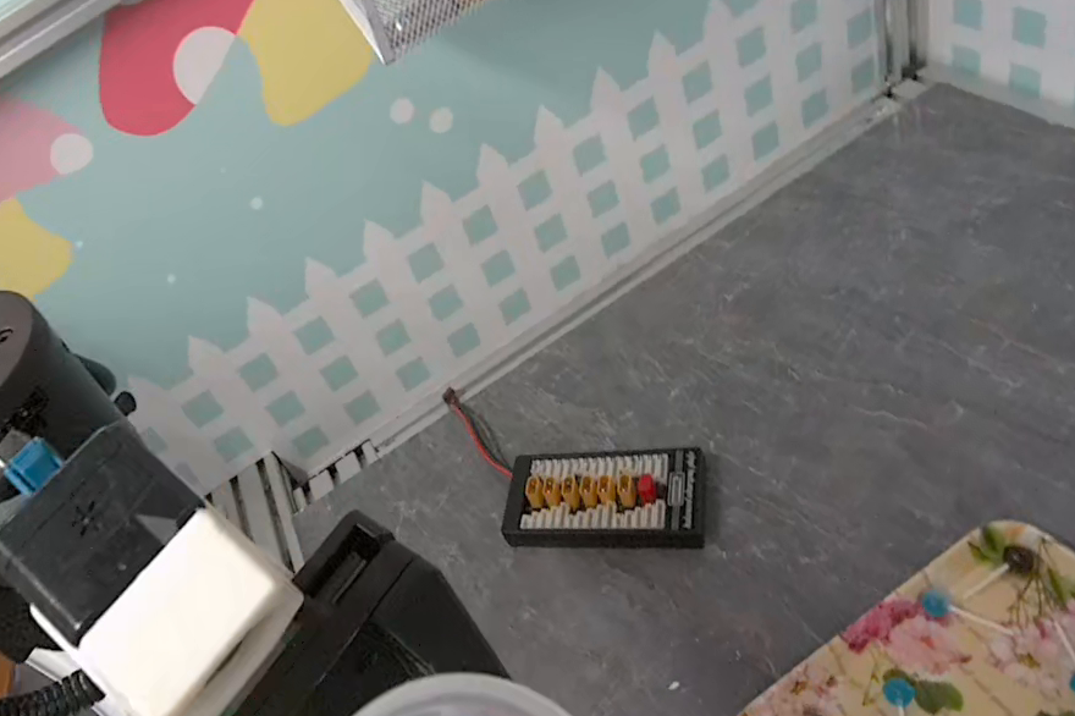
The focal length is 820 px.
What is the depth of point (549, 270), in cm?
77.2
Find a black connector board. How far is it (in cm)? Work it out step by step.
Location: (616, 497)
Opposite edges: (507, 497), (704, 497)
Size in the image = 704 - 507 = 197 px
Actual size ≈ 15.1 cm
Distance = focal length * actual size / size in the image = 820 * 15.1 / 197 = 62.9 cm
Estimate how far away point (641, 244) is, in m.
0.779
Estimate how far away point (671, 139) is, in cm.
73.0
